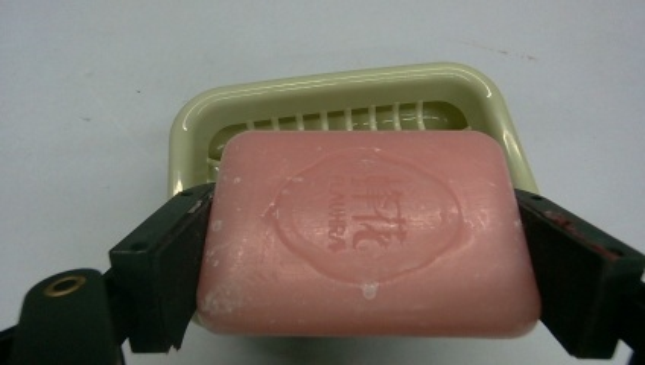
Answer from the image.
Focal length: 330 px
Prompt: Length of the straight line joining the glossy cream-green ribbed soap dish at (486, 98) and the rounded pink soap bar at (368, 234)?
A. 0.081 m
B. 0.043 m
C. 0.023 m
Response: A

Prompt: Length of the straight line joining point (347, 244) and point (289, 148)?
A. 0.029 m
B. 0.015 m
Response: A

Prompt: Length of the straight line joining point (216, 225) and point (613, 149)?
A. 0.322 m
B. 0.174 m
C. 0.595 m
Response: B

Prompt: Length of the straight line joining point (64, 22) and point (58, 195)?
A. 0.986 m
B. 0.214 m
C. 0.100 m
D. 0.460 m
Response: C

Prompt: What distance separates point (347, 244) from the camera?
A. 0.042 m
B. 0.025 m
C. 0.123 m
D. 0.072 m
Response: D

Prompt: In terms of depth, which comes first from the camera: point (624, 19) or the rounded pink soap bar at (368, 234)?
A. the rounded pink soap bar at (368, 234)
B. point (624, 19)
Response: A

